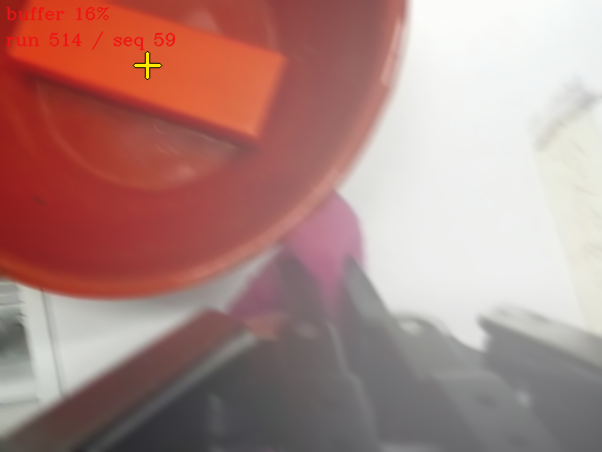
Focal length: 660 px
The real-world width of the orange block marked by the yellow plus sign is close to 3.0 centimetres.
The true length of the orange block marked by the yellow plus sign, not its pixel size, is 8.7 centimetres.
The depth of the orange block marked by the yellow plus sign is 21.6 centimetres.
